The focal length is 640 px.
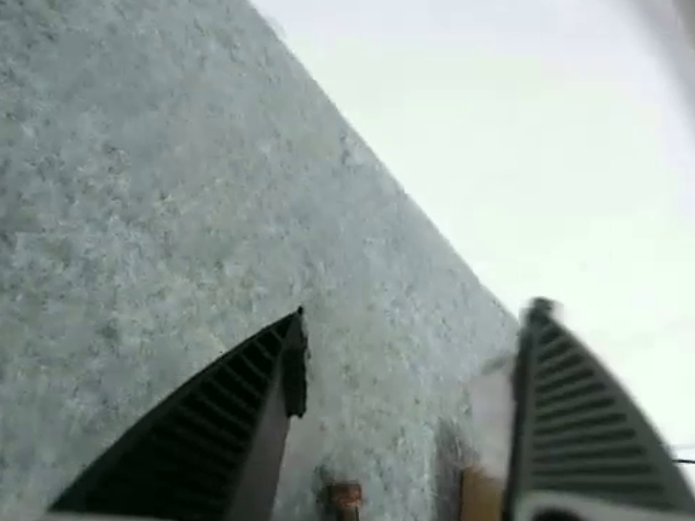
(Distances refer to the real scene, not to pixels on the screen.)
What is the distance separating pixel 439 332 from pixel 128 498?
1.242 feet

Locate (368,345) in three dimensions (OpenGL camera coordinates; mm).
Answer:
(12, -48, -365)

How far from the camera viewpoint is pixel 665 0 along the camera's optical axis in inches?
15.69

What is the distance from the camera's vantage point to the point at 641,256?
53.6 centimetres

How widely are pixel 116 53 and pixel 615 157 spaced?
35.6cm

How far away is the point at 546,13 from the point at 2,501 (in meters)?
0.390

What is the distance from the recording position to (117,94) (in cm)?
27.6

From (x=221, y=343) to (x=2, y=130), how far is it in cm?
11.5

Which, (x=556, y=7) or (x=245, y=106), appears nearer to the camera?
(x=245, y=106)

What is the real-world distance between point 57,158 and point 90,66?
0.056 meters

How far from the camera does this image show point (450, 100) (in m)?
0.453

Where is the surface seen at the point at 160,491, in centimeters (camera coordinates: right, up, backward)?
(-2.5, -3.0, -8.6)

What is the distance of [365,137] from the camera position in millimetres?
479

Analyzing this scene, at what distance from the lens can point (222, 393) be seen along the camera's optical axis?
107mm

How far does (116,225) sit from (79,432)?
0.265ft

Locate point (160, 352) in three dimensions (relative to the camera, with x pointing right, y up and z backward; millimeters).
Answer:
(-69, -34, -238)

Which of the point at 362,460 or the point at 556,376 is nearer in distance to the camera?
the point at 556,376

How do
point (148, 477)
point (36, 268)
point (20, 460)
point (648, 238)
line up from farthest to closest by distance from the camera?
point (648, 238), point (36, 268), point (20, 460), point (148, 477)

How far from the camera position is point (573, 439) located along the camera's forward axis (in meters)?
0.092

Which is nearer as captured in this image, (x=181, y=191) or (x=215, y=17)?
(x=181, y=191)

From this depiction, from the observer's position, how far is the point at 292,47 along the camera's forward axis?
1.433 ft

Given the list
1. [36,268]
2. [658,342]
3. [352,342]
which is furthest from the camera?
[658,342]

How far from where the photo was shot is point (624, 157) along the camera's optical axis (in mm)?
474
